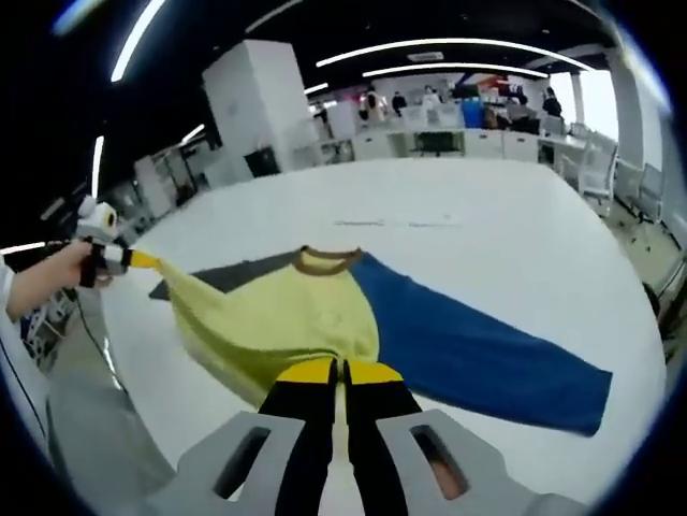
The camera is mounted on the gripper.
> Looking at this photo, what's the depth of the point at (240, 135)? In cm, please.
266
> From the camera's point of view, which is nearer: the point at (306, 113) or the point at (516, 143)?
point at (516, 143)
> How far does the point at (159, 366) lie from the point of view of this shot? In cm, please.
28
